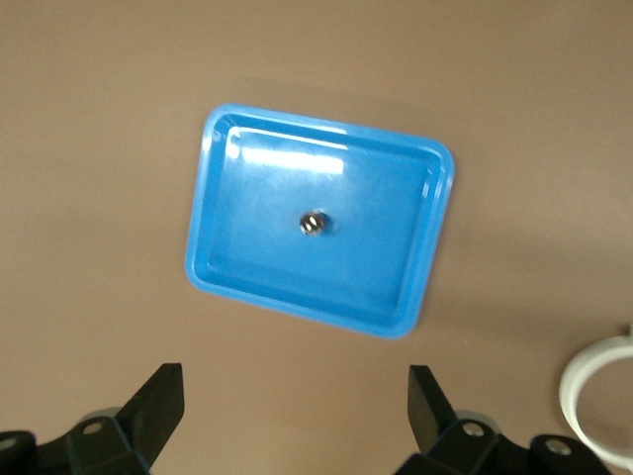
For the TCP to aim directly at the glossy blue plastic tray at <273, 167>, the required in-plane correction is 6 centimeters left and 13 centimeters up.
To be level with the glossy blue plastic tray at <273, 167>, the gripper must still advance 39 centimeters.
